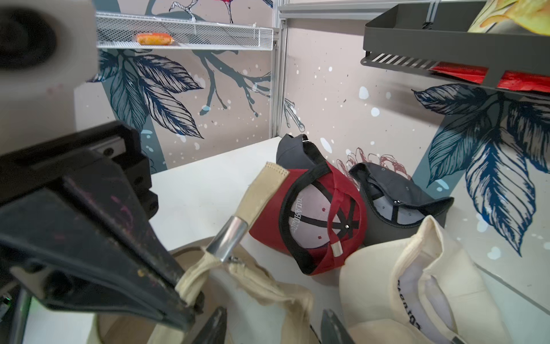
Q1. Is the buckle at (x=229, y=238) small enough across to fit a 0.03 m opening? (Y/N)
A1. Y

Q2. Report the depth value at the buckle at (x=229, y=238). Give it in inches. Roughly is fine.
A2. 4 in

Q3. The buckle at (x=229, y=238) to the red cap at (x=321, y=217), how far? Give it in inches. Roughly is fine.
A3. 16 in

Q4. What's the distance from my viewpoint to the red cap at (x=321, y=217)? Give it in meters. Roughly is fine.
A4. 0.47 m

